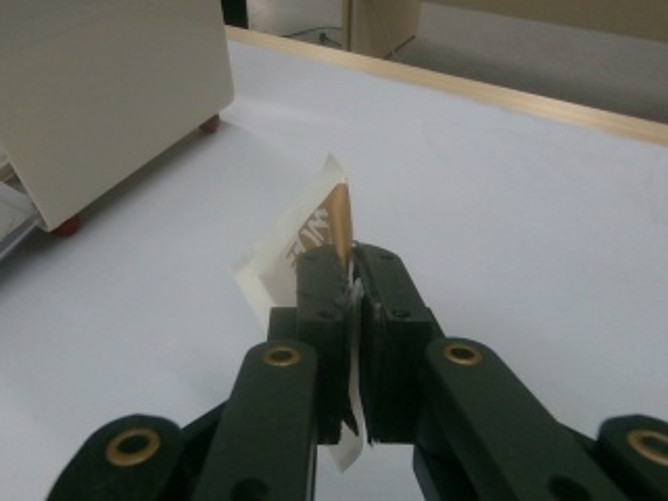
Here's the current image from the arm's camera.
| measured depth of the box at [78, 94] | 8.2 in |
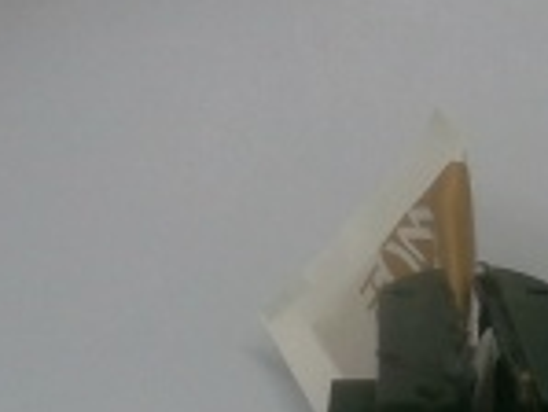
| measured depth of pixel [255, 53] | 8.4 in |
